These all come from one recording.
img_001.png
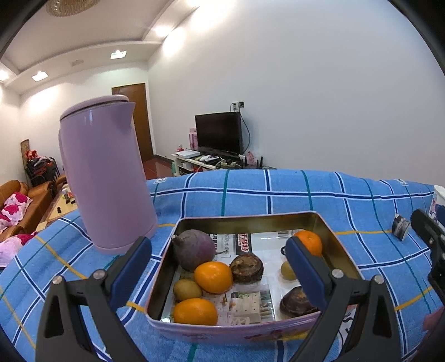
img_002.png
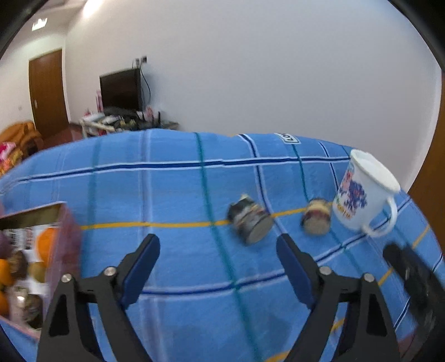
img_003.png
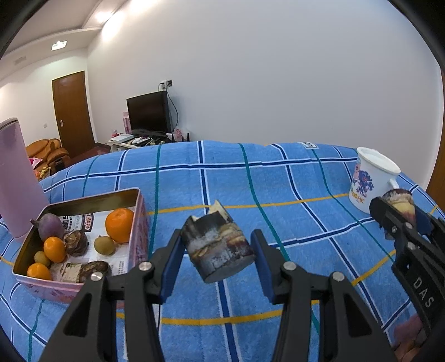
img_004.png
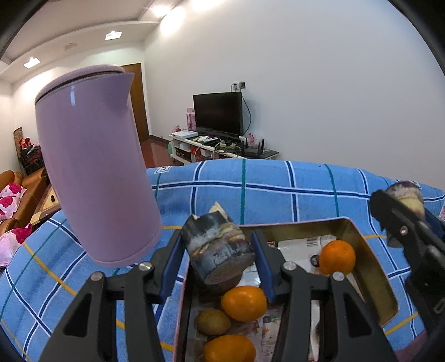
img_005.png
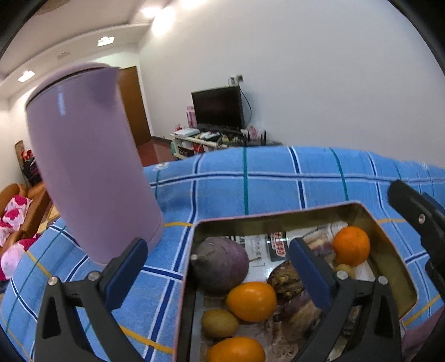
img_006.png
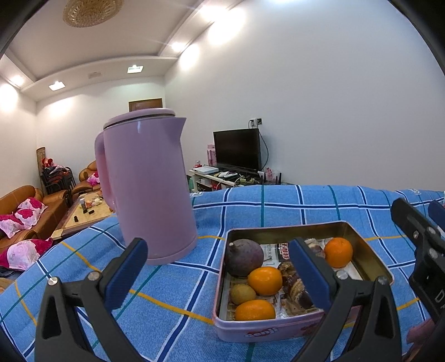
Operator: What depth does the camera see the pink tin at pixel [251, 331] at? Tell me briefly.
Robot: Roughly 0.105 m.
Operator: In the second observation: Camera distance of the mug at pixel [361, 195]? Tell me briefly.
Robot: Approximately 0.164 m.
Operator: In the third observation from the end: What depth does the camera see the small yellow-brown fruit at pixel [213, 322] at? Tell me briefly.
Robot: 0.107 m, roughly.
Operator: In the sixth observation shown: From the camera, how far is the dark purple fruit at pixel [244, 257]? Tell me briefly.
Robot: It's about 0.187 m away.
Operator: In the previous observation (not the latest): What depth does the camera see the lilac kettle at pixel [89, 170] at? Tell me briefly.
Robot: I'd estimate 0.122 m.
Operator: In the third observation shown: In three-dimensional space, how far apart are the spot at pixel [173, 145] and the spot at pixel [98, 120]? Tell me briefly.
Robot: Roughly 3.804 m.
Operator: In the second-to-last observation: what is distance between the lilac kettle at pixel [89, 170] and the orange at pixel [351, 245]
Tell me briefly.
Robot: About 0.257 m apart.
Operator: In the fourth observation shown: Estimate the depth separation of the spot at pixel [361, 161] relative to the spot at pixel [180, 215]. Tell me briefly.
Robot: The spot at pixel [361, 161] is 0.634 m farther back.
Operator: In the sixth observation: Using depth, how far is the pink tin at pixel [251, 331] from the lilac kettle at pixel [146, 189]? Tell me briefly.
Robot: They're about 0.200 m apart.
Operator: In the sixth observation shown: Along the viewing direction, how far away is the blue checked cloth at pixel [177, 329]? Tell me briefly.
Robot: Looks like 0.130 m.
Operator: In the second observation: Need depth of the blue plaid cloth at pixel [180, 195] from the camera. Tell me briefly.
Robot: Close to 0.208 m.
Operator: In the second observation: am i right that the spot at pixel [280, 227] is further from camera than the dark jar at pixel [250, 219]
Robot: yes
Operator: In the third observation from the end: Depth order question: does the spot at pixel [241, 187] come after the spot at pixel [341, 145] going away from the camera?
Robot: no
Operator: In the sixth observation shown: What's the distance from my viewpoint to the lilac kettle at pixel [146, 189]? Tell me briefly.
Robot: 0.210 m, roughly.
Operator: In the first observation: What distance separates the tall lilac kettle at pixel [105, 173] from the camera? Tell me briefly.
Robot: The depth is 0.185 m.
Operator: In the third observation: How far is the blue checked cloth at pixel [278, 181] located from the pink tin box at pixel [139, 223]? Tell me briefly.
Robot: That's roughly 0.227 m.
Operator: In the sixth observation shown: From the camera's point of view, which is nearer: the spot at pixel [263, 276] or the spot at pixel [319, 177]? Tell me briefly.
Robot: The spot at pixel [263, 276] sits closer.
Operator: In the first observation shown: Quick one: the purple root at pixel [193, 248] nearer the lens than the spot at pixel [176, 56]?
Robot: yes
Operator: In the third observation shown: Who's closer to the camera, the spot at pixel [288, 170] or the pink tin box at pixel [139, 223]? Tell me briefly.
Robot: It looks like the pink tin box at pixel [139, 223] is nearer.
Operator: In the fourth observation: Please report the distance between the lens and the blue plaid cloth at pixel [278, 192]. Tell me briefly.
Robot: 0.244 m, roughly.
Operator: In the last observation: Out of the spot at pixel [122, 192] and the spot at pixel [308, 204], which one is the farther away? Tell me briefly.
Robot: The spot at pixel [308, 204], it's more distant.
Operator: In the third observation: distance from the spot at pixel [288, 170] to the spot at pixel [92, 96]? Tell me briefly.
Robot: Roughly 4.274 m in a straight line.
